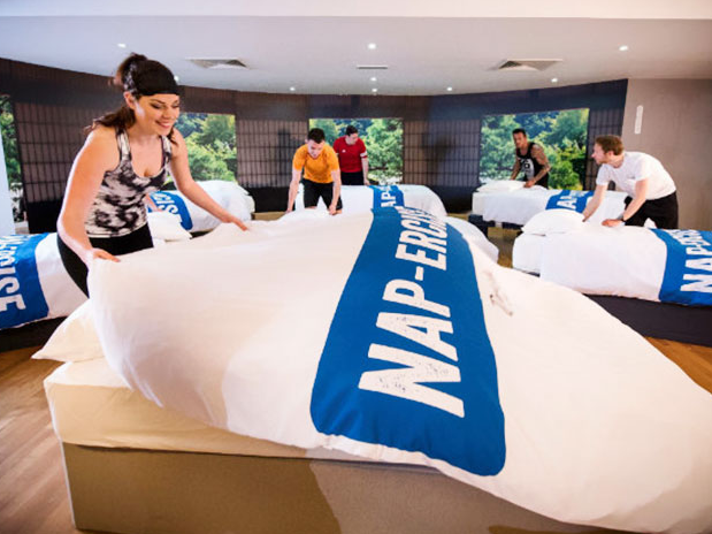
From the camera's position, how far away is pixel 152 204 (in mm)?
4003

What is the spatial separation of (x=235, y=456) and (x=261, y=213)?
23.4ft

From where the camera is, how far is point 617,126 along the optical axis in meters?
6.15

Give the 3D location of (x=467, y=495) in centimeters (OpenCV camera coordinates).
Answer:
(23, 47, 93)

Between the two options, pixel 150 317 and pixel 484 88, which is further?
pixel 484 88

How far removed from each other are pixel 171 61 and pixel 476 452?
548 cm

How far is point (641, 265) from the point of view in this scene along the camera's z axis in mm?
2510

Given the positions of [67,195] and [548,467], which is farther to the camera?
[67,195]

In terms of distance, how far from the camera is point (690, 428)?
89cm

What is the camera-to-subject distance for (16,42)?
4221 millimetres

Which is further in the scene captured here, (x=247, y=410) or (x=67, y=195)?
(x=67, y=195)

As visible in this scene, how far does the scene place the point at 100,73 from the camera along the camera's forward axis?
5803 mm

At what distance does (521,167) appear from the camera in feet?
19.2

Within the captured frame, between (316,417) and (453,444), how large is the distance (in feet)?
0.85

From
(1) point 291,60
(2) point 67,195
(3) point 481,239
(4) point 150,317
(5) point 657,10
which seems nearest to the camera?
(4) point 150,317

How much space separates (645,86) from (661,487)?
6.57 metres

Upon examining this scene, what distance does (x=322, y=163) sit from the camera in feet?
13.4

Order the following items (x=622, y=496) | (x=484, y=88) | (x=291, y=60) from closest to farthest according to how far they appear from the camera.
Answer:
1. (x=622, y=496)
2. (x=291, y=60)
3. (x=484, y=88)

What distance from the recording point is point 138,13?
3.44 m

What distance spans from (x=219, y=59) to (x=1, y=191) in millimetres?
2721

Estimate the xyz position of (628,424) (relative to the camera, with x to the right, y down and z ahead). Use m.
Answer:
(0.52, 0.30, 0.88)

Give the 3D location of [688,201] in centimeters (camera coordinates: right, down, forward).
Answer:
(446, -87, 612)

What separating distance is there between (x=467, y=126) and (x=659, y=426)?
7508mm
